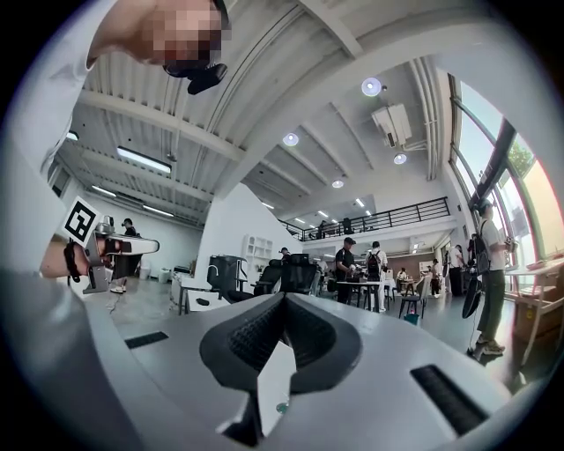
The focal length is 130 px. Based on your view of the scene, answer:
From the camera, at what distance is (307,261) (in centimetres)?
180.8

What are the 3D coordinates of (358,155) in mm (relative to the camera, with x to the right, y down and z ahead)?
(3522, -3448, 5492)

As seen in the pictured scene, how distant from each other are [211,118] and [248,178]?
6.515 metres

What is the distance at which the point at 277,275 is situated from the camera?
2097mm

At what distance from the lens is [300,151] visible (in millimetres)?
5988

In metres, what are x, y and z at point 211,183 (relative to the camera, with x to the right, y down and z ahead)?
(-1.792, -1.049, 2.898)

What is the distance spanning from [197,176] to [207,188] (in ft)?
1.596

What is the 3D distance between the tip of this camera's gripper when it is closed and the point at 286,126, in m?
1.684

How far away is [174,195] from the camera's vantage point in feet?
11.219

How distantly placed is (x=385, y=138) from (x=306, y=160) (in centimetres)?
378.9

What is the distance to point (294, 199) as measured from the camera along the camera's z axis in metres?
9.761

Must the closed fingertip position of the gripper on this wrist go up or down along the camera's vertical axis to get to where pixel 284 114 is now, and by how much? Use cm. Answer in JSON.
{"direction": "up", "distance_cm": 128.8}

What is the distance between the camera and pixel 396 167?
5001 mm

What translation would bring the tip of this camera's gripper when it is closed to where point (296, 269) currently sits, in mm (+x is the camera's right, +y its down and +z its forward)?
(170, 563, 1736)

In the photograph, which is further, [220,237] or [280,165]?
[280,165]

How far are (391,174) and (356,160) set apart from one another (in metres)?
1.878

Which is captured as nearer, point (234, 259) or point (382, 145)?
point (234, 259)

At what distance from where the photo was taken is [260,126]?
1536 millimetres

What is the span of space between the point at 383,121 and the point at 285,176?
5.391m

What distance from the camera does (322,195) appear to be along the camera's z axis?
26.990 ft

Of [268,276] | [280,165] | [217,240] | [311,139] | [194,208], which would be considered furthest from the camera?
[280,165]

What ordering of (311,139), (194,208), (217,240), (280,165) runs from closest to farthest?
(217,240) < (194,208) < (311,139) < (280,165)

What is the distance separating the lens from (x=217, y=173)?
2.529 m

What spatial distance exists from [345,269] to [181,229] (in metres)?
6.133

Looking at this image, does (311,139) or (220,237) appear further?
(311,139)

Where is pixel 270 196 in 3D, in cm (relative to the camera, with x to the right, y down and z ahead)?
(-97.1, -207.4, 900.7)

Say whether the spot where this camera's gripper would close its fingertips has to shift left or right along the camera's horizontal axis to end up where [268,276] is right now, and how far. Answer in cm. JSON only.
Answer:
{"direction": "left", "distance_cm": 28.0}
